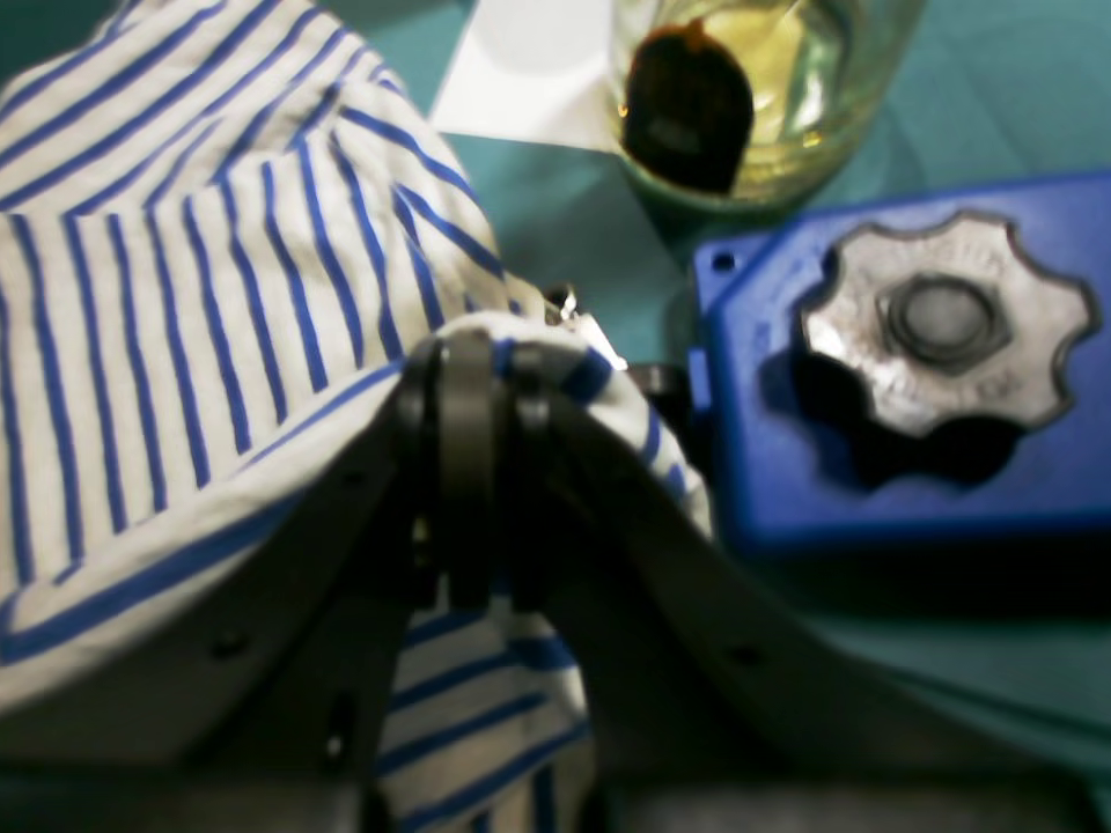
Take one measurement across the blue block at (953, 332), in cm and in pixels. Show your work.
True span ~ 9.7 cm
Edge pixels: (939, 194), (975, 541)
Span in the image = sqrt((975 - 939)**2 + (541 - 194)**2) = 349 px
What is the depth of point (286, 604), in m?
0.063
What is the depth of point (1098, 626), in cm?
18.0
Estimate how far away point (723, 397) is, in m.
0.179
